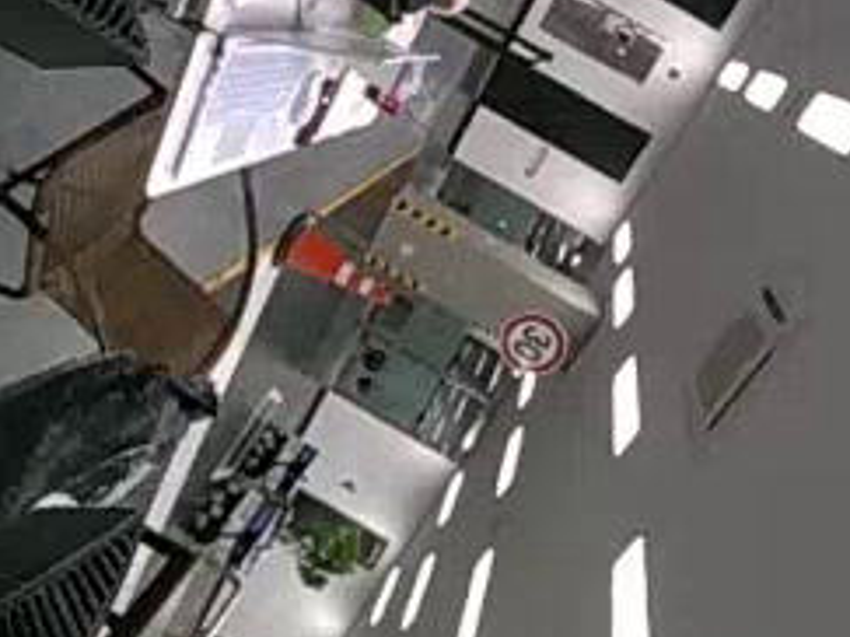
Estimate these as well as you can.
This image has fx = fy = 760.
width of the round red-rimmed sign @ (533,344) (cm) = 45.6
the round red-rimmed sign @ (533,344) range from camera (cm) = 525.5
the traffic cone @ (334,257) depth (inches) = 196.7
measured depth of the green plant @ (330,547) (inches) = 376.4
